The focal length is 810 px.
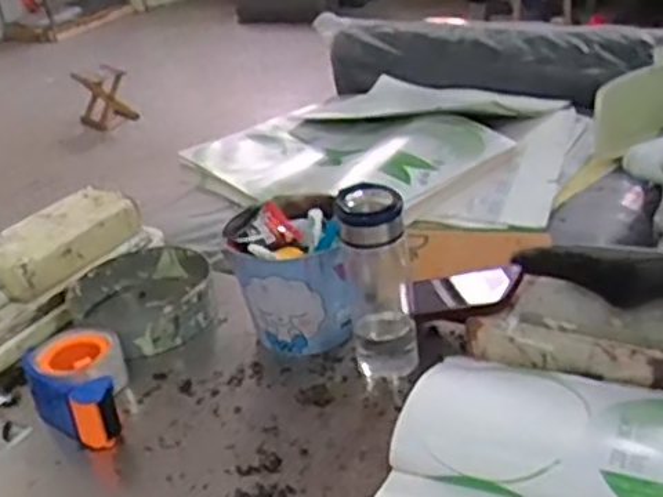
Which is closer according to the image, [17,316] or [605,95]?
[17,316]

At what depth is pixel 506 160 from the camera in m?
1.23

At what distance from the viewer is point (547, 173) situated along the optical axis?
1.20 metres

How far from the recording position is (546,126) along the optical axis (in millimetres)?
1308

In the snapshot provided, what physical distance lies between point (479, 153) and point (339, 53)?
58.6cm

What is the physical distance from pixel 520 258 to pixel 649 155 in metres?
0.22

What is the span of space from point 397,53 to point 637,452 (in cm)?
113.9

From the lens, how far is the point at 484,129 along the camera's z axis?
4.190ft

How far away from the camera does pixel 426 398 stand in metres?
0.74

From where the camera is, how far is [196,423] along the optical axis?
83.5 cm

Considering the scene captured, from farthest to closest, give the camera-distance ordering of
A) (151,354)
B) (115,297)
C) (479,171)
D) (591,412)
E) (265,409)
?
(479,171), (115,297), (151,354), (265,409), (591,412)

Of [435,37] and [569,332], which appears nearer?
[569,332]

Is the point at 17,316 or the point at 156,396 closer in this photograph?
the point at 156,396

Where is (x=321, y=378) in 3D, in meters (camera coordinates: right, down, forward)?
(-0.011, 0.141, 0.872)

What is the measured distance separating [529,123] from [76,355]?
2.608ft

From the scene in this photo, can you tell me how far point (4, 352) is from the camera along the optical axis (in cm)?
95.7

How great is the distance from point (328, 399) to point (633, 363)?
1.000 feet

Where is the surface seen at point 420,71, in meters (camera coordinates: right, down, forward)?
(0.182, -0.362, 1.645)

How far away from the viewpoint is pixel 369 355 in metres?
0.87

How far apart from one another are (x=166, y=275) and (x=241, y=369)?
25.6 centimetres

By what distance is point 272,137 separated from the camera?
1.45m

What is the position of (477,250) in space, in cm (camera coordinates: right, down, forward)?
(18.3, 0.3, 100.9)

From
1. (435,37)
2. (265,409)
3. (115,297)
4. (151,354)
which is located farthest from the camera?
(435,37)
